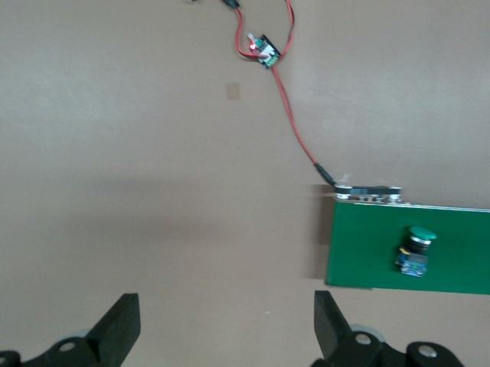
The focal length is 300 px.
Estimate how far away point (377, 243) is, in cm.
50.2
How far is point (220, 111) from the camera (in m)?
0.537
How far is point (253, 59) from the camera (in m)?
0.520
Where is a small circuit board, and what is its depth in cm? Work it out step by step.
Position in the image: (262, 47)
Opposite edges: (249, 33), (274, 63)
Size in pixels = sqrt((274 - 249)^2 + (63 - 33)^2) = 39 px
Physical size ≈ 6.8 cm
Distance = focal length * physical size / size in pixels = 300 * 6.8 / 39 = 52.3 cm
